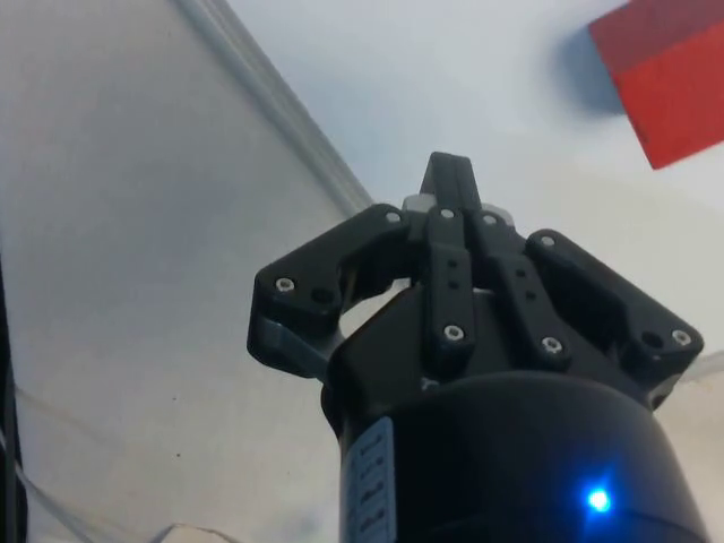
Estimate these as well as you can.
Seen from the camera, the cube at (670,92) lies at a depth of 256 millimeters.
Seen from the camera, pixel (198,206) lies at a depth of 376 millimeters.
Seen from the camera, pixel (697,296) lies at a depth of 399 millimeters.
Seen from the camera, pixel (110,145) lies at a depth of 352 millimeters.
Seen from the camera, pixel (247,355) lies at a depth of 461 millimeters.
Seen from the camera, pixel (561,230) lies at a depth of 369 millimeters.
